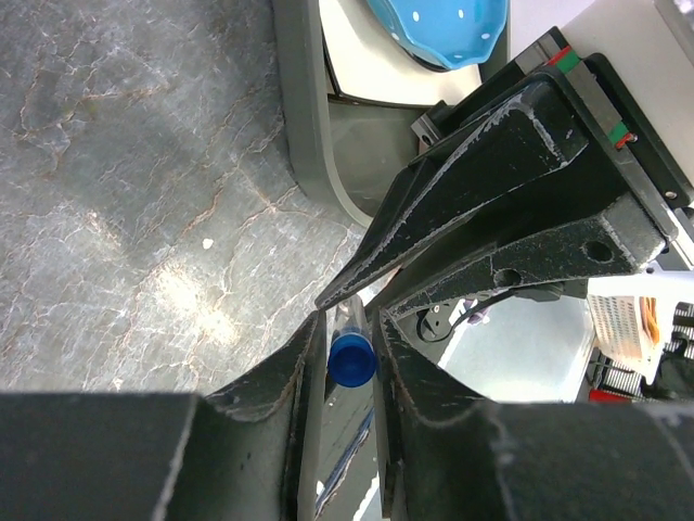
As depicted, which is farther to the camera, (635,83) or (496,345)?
(496,345)

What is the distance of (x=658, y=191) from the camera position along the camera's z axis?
11.9 centimetres

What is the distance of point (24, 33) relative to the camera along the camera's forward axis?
203 mm

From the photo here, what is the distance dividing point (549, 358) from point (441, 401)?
746 mm

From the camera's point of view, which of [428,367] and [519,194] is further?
[519,194]

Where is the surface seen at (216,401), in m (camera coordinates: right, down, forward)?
(-0.023, 0.024, 0.072)

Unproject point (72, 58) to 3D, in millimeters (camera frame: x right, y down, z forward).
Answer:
(-145, -105, 217)

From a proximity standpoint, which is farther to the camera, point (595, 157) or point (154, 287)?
point (154, 287)

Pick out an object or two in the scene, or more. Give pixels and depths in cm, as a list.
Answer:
- blue cap [352,359]: 11.8 cm

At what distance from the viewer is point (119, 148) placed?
23.6 cm

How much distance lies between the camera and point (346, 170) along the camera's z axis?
0.35 meters

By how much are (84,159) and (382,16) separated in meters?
0.22

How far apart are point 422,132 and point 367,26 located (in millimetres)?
176

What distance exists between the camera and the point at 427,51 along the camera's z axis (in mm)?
321

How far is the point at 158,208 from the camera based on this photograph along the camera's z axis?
0.833ft

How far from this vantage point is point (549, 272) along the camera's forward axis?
13.6cm

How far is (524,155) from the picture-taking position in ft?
0.38

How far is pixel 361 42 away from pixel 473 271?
0.782 feet
